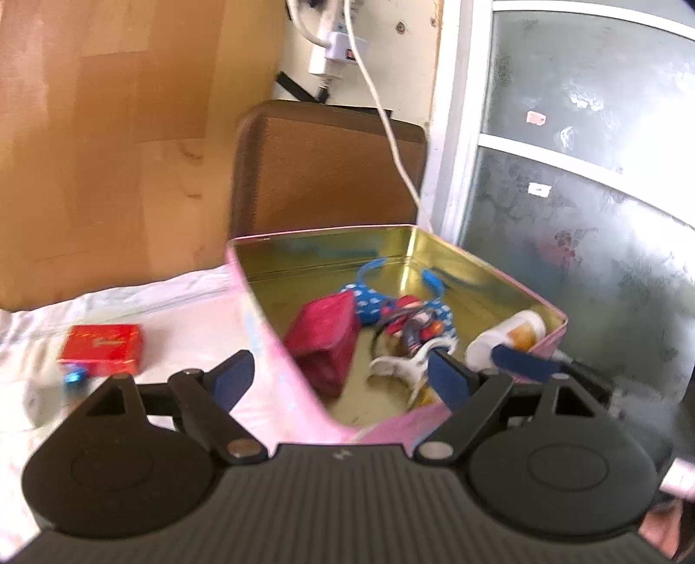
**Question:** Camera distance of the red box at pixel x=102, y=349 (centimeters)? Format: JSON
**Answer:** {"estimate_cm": 24.9}

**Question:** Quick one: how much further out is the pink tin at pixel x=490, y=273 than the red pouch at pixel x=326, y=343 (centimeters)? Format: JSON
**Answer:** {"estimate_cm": 13.6}

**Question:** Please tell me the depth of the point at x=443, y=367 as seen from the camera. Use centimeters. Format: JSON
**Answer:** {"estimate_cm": 12.7}

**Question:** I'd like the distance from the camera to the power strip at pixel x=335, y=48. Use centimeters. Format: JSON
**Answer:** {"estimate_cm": 34.7}

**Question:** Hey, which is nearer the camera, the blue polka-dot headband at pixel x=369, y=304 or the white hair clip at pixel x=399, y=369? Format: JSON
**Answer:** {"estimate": "white hair clip"}

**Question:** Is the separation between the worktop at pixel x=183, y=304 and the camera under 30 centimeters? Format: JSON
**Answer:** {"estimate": false}

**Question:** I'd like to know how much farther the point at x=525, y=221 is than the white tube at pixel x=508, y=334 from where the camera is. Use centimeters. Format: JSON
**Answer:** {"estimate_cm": 18.0}

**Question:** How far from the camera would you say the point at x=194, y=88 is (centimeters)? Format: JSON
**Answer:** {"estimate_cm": 32.8}

